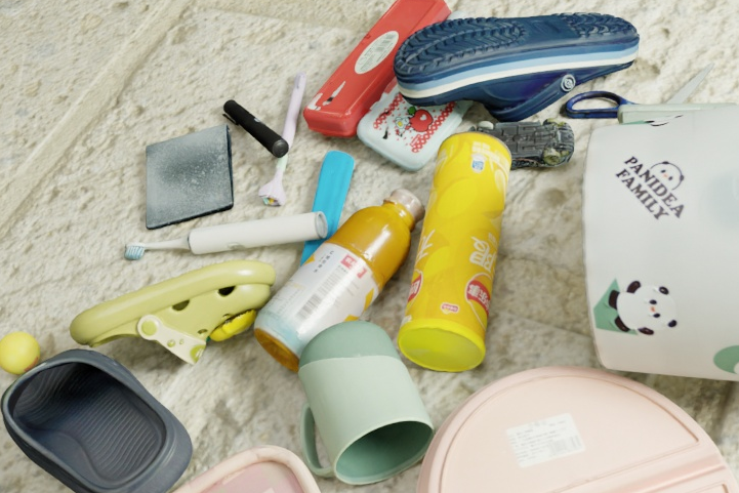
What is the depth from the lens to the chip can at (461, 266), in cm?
81.6
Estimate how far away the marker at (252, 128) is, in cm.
99.9
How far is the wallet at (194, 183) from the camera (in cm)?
99.9
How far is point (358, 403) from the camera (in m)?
0.71
